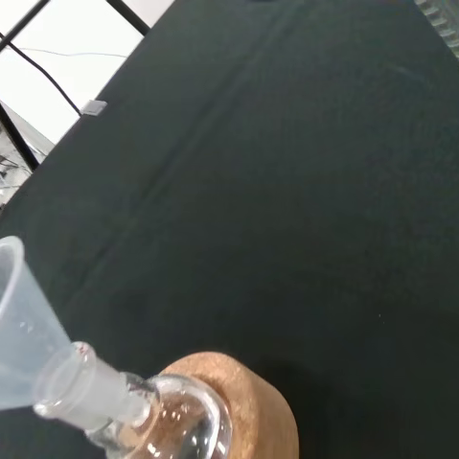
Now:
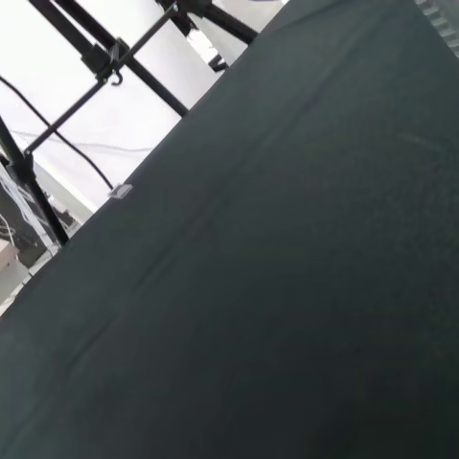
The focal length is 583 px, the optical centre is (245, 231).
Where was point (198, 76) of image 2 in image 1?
out of view
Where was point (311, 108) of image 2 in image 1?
[293, 31]
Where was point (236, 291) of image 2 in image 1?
[242, 208]
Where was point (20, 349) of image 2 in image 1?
hidden
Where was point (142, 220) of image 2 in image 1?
[126, 139]
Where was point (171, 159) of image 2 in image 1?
[145, 76]
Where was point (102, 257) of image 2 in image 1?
[89, 175]
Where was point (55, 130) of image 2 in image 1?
[9, 42]
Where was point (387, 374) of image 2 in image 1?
[391, 274]
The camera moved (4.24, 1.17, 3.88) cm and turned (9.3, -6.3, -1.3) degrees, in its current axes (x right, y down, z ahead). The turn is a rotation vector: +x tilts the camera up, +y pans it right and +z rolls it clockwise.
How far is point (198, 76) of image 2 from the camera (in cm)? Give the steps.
Match in image 1: out of view, so can't triangulate
Estimated depth ~ 277.0 cm
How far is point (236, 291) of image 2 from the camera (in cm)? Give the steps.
Match in image 1: (242, 208)
Lens distortion: small
Corrected for the turn = (242, 208) rotated by (-9.3, 6.3, 1.3) degrees = (306, 304)
Shift in x = 306 - 236 = 70 px
Pixels from centre = 306 - 245 = 61 px
Depth = (focal length * move right - pixels from centre * move ahead) / shift = (583 * 4.24 - 61 * 3.88) / 70 = (2471.92 - 236.68) / 70 = 2235.24 / 70 = 31.9 cm
